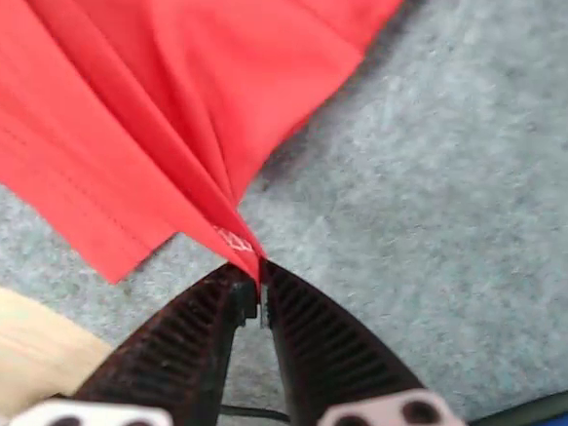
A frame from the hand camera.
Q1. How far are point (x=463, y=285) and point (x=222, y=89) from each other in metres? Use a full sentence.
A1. Taking depth into account, point (x=463, y=285) and point (x=222, y=89) are 0.115 meters apart.

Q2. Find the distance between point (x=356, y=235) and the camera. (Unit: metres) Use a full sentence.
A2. Seen from the camera, point (x=356, y=235) lies at a depth of 0.160 meters.

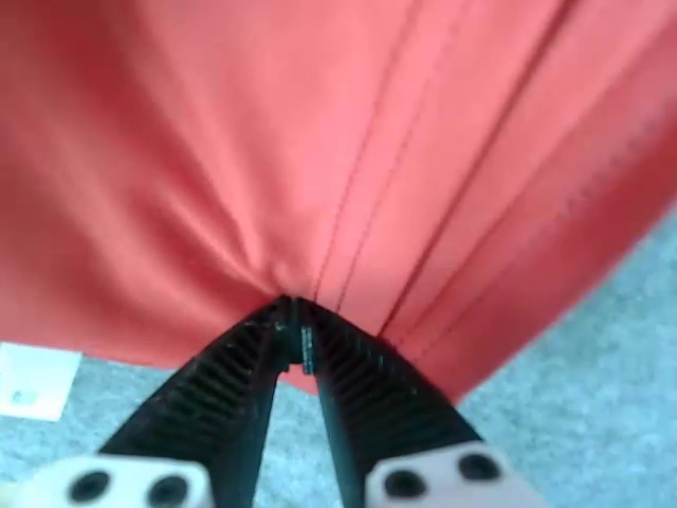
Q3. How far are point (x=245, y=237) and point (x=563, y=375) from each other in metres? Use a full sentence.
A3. Taking depth into account, point (x=245, y=237) and point (x=563, y=375) are 0.089 meters apart.

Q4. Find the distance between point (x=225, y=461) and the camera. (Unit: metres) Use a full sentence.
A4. Seen from the camera, point (x=225, y=461) lies at a depth of 0.080 meters.

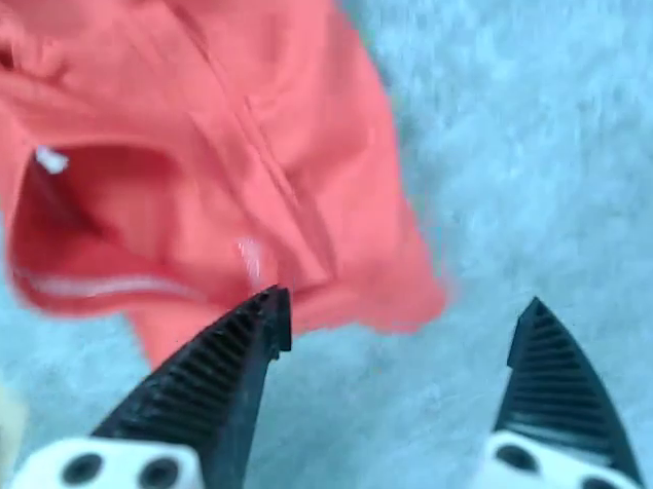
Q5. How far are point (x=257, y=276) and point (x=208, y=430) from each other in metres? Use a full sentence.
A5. Taking depth into account, point (x=257, y=276) and point (x=208, y=430) are 0.108 meters apart.

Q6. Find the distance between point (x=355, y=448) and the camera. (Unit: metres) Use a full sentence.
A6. Seen from the camera, point (x=355, y=448) lies at a depth of 0.245 meters.

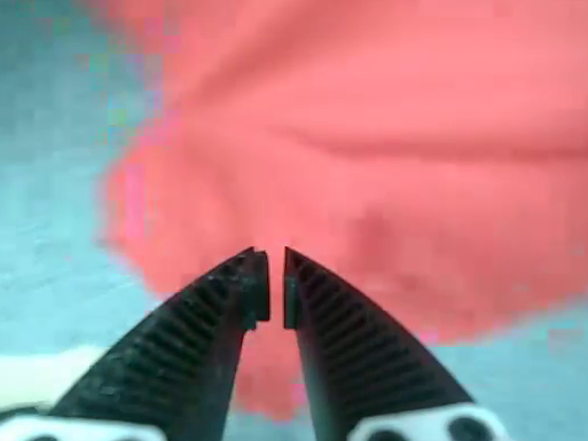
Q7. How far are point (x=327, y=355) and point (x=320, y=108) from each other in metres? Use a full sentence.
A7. Taking depth into account, point (x=327, y=355) and point (x=320, y=108) are 0.089 meters apart.

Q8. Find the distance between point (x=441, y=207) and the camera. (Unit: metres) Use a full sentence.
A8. Seen from the camera, point (x=441, y=207) lies at a depth of 0.176 meters.

